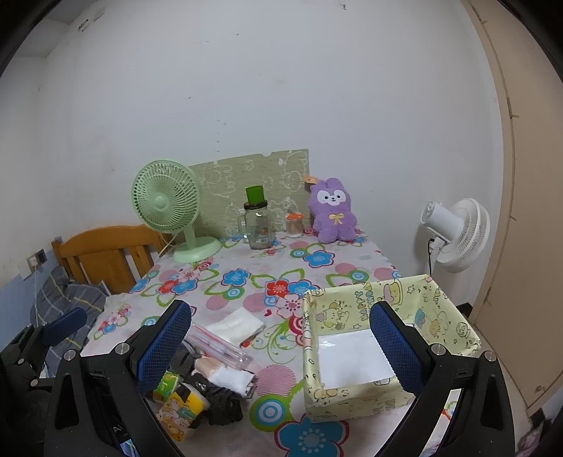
* **the pale yellow cartoon-print box located at (354, 358) depth estimate:** 262 mm.
* **white floor fan position in the image:** (454, 234)
